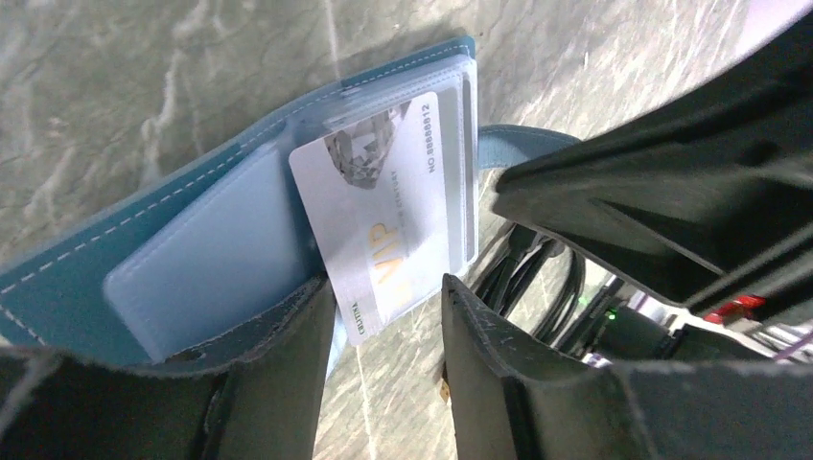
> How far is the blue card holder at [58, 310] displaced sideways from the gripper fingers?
Left 7.3 cm.
